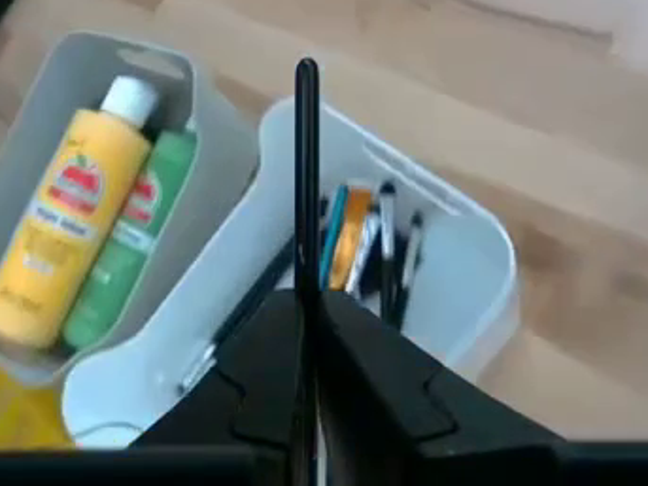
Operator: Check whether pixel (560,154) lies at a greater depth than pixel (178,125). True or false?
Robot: false
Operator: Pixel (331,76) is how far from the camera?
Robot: ~0.38 meters
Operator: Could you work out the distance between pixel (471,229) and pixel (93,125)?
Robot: ~0.21 meters
